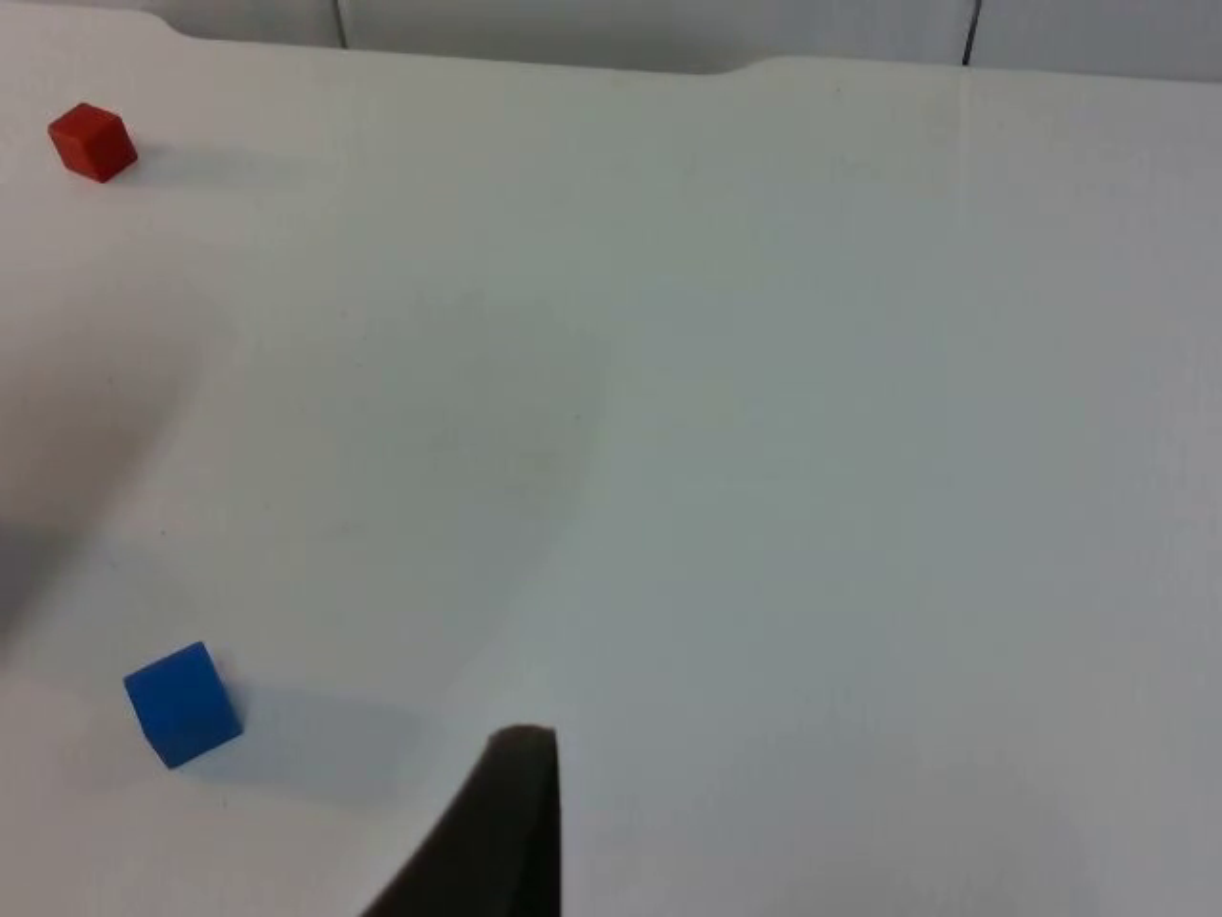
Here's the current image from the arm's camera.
Prompt: The small blue block at x=184, y=711 would end up on which side, left or right, if the picture were turned through 180°?
Response: right

Prompt: Rejecting the object shown higher in the frame, which of the small red block at x=90, y=138 or the small blue block at x=184, y=711 would be chosen?
Response: the small blue block

Prompt: If a background remover erased everything farther away than the nearer of the small blue block at x=184, y=711 and the small red block at x=90, y=138, would the small blue block at x=184, y=711 survive?
Response: yes

